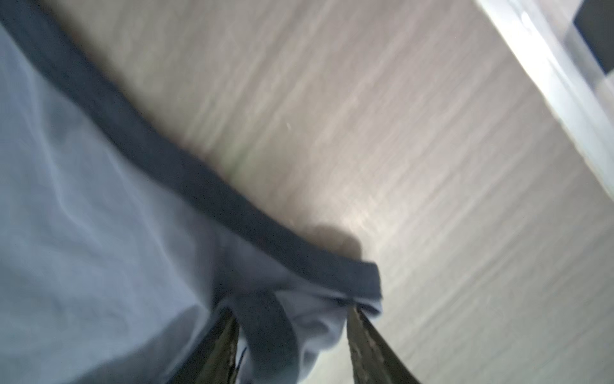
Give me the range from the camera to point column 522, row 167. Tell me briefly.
Roughly 10.4 centimeters from the viewpoint.

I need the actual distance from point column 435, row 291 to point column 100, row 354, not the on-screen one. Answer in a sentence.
I'd say 18.1 centimeters.

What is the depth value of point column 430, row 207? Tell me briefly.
Looks like 10.7 centimeters.

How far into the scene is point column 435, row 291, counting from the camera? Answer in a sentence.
It's roughly 12.0 centimeters from the lens.

